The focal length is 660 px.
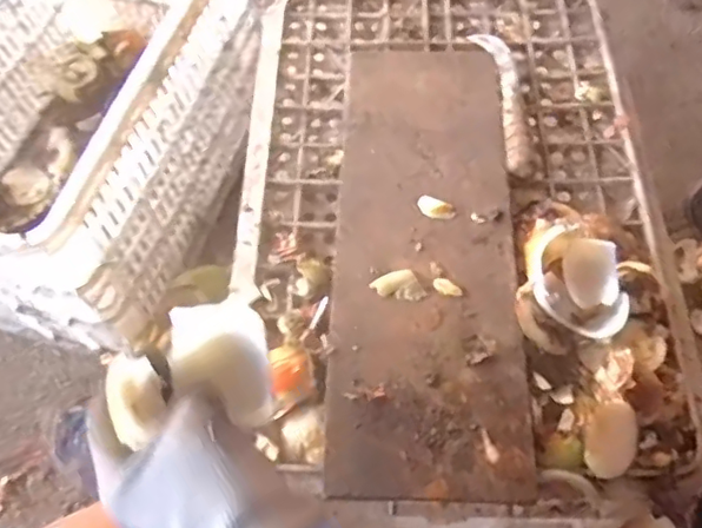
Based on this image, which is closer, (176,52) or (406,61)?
(406,61)

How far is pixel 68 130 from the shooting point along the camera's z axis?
90.7 cm

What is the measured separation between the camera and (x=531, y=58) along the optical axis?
61.8 centimetres

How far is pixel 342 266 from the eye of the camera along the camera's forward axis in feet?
1.658

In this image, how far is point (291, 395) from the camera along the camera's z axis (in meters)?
0.454

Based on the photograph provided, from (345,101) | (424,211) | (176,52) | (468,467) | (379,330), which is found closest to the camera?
(468,467)

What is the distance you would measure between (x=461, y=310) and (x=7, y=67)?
2.343 ft

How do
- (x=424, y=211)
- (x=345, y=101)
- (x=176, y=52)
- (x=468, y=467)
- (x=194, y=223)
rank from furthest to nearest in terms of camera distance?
1. (x=194, y=223)
2. (x=176, y=52)
3. (x=345, y=101)
4. (x=424, y=211)
5. (x=468, y=467)

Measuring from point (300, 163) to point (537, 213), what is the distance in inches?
7.91

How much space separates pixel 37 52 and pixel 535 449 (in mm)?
829

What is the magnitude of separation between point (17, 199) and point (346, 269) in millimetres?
564

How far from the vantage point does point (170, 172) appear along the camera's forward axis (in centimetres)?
73.4

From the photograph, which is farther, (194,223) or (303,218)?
(194,223)

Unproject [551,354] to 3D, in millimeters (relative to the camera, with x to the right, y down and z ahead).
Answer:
(141, 63, 462)

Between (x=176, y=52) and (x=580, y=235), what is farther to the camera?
(x=176, y=52)

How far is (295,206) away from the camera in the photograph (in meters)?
0.543

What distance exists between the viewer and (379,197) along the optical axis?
537mm

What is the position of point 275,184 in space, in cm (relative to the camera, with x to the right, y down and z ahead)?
(-6.4, -6.7, 55.6)

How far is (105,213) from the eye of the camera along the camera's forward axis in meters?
0.634

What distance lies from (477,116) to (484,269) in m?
0.160

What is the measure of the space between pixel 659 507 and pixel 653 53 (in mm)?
814

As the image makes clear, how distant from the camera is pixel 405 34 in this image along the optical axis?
25.30 inches

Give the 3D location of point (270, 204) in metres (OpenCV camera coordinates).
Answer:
(-0.067, -0.049, 0.548)
